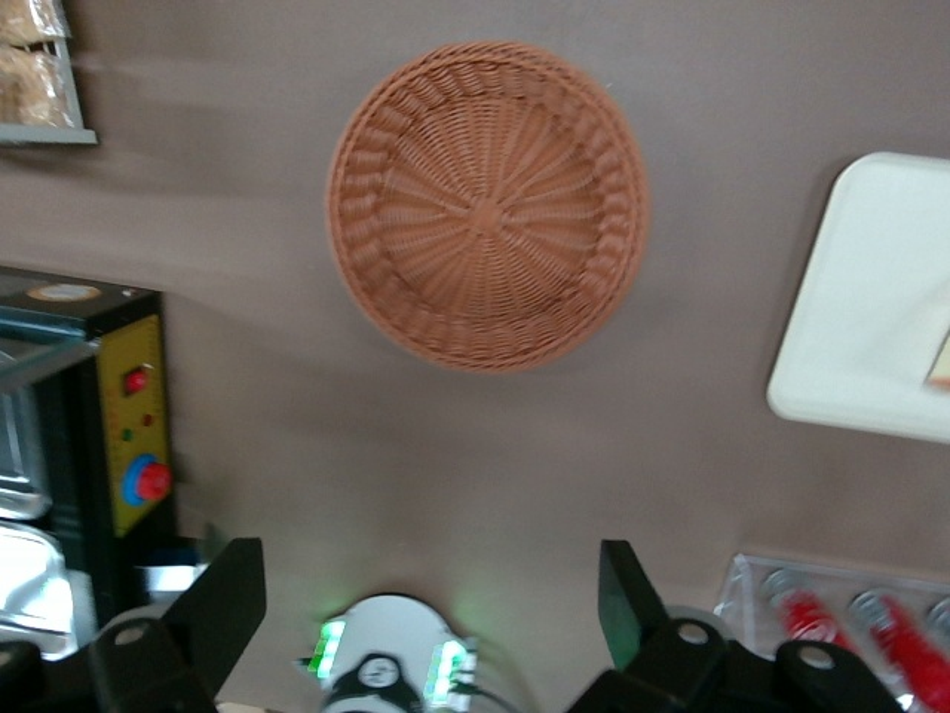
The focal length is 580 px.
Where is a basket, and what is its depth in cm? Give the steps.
Location: (489, 204)
Edge pixels: (486, 42), (486, 369)
Size in pixels = 369 − 42 = 327 px
Actual size ≈ 28.6 cm
Distance = focal length × actual size ÷ size in pixels = 580 × 28.6 ÷ 327 = 50.7 cm
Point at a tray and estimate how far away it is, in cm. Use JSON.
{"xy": [876, 297], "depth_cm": 56.5}
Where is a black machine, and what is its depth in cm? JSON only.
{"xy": [89, 401], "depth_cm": 55.0}
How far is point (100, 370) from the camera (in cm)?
55.0
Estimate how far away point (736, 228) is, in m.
0.56
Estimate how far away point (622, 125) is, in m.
0.48
